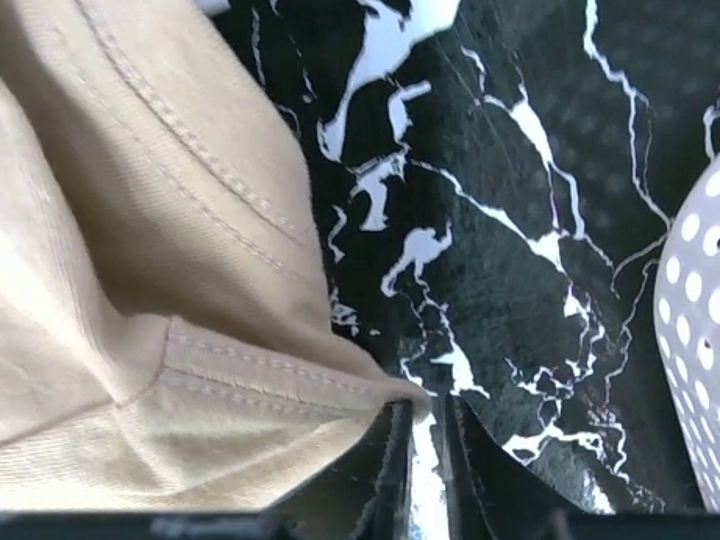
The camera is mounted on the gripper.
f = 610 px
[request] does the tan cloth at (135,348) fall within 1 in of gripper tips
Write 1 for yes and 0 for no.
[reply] 0
